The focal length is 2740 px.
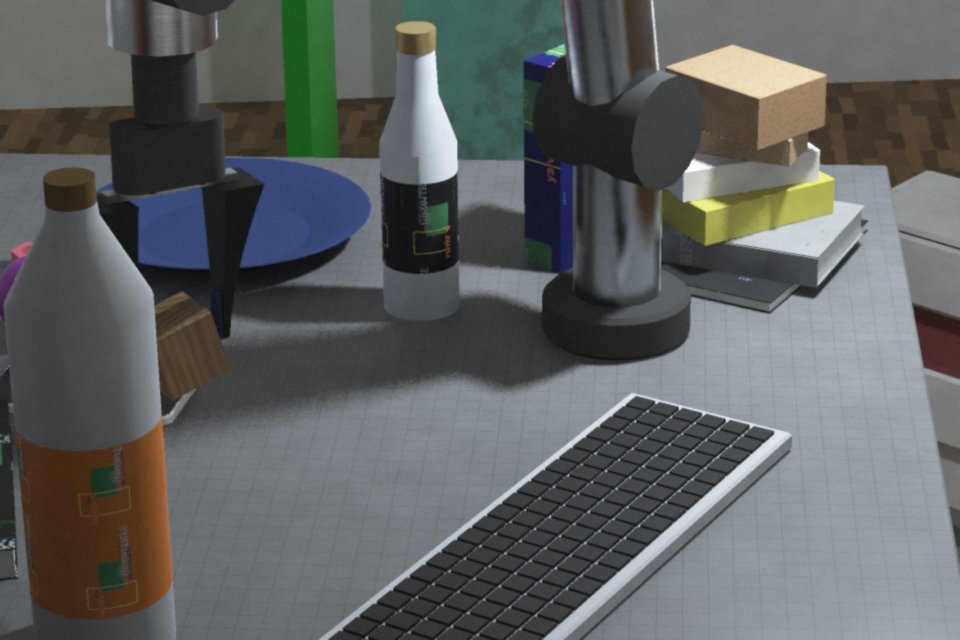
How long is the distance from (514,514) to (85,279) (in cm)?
38.0

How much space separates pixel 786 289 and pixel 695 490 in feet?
1.188

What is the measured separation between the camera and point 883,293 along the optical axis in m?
2.183

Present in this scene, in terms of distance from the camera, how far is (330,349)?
2.100 m

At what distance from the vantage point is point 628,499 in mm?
1839

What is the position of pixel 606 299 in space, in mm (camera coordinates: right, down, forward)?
(96, -16, 2077)

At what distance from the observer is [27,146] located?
4935mm

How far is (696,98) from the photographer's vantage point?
2038 mm

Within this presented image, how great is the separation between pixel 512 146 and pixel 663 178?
273.1 cm

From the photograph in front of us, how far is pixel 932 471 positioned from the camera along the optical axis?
6.254 ft

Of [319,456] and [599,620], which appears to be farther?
[319,456]

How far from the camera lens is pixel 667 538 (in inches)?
70.68

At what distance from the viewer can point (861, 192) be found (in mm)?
2378

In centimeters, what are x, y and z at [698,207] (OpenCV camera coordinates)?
(17.4, -9.0, 217.8)

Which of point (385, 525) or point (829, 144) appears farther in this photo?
point (829, 144)

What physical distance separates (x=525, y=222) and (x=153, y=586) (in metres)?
0.655

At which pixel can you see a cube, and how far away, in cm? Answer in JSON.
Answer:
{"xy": [187, 346], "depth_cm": 173.2}

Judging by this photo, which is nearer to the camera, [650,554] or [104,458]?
[104,458]
